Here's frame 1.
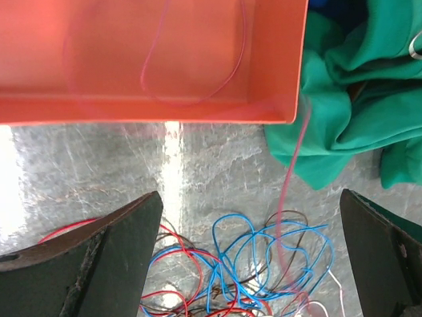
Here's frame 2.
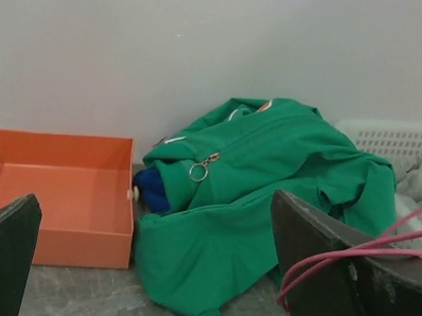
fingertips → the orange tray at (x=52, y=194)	0.43 m
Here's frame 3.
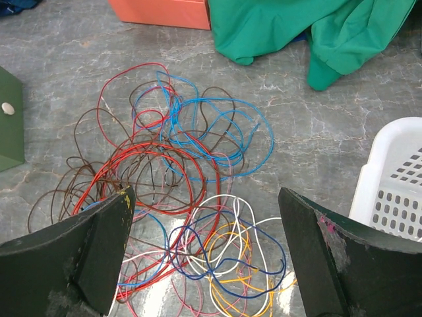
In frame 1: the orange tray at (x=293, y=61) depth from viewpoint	0.20 m
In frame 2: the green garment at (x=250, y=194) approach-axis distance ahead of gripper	0.17 m
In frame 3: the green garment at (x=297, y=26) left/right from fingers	Right 0.13 m
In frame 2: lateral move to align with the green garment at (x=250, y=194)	Right 0.10 m
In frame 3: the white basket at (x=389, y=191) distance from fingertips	0.28 m
